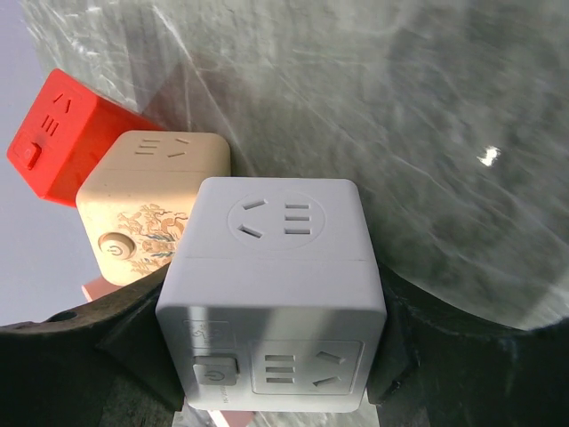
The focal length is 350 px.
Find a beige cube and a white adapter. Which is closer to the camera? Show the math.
Beige cube: at (135, 199), depth ≈ 14.0 cm
White adapter: at (271, 313), depth ≈ 9.0 cm
Comparison: 9.0 < 14.0
Closer: white adapter
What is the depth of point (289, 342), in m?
0.10
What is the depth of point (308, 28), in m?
0.12
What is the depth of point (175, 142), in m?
0.17
